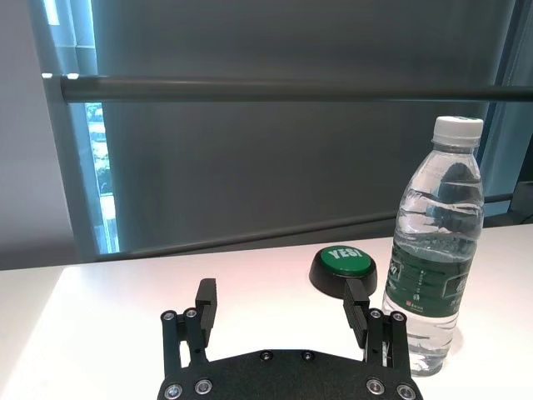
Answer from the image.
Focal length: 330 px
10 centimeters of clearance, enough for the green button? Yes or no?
Yes
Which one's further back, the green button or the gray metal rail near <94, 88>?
The gray metal rail
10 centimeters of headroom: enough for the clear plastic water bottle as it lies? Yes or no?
No
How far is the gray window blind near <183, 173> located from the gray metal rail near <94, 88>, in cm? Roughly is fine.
39 centimeters
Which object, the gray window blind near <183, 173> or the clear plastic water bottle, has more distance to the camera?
The gray window blind
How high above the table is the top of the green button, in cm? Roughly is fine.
4 centimeters
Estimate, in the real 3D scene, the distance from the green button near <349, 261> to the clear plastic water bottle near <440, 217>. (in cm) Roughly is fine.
18 centimeters
